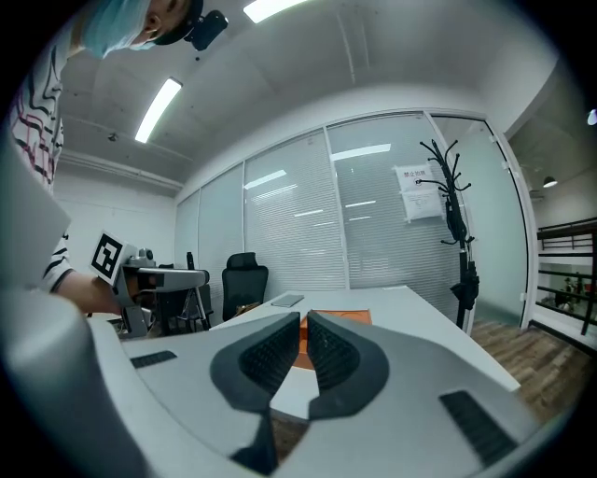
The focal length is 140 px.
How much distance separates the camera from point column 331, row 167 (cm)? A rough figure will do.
I'd estimate 123 cm.

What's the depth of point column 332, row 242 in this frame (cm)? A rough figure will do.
I'd estimate 119 cm.

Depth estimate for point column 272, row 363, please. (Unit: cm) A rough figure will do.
That's 7 cm.

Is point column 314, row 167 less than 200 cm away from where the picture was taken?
yep

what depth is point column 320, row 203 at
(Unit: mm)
Its depth is about 1252 mm.

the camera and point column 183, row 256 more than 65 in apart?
yep

